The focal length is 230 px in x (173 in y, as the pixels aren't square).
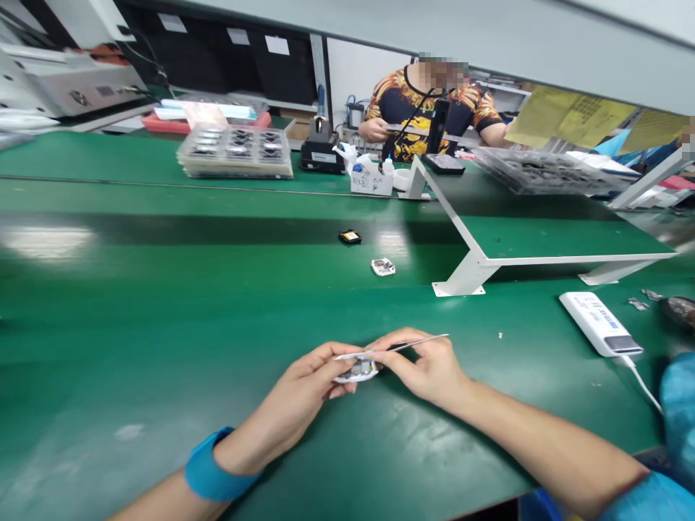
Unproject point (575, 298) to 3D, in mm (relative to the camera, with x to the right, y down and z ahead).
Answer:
(416, 96, 331)

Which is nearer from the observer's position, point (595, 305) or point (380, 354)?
point (380, 354)

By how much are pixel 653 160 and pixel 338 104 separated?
8.220 ft

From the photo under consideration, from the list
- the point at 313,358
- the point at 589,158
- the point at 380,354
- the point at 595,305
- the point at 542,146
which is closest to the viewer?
the point at 380,354

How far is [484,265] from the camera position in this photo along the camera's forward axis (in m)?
0.282

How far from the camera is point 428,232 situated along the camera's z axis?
53.9 centimetres

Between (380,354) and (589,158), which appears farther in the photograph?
(589,158)

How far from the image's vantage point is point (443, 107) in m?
0.481

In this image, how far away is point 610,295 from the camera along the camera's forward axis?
36.1 cm

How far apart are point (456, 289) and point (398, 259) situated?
0.494 ft

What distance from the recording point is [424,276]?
41.6 cm

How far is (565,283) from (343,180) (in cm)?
68.9

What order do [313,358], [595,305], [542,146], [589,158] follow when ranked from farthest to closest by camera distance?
1. [589,158]
2. [542,146]
3. [595,305]
4. [313,358]

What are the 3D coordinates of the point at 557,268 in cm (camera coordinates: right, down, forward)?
(45.2, 2.4, 40.0)

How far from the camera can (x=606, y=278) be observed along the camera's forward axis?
14.61 inches

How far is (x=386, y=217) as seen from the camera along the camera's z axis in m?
0.599

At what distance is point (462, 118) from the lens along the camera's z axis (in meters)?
0.846

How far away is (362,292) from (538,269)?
0.377 meters

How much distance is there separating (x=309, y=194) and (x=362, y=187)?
0.140m

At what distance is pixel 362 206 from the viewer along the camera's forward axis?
63.6cm

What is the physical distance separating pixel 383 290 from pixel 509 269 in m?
0.270

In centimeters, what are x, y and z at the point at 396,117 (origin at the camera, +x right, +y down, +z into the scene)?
(19.7, -77.7, 92.2)

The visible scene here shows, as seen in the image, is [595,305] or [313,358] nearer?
[313,358]
